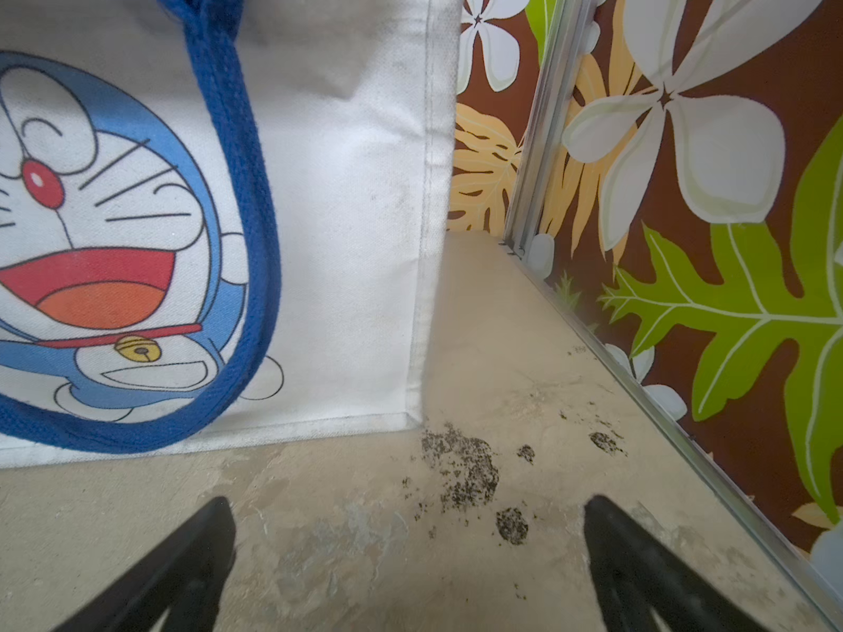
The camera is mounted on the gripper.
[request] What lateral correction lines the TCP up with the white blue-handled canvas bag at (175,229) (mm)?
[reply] left by 96
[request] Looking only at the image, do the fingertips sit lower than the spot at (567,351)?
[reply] yes
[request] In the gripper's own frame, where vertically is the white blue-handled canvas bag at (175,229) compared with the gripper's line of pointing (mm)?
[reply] up by 52
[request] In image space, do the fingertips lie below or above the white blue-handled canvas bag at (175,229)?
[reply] below
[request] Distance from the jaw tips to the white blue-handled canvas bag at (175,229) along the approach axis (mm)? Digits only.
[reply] 81
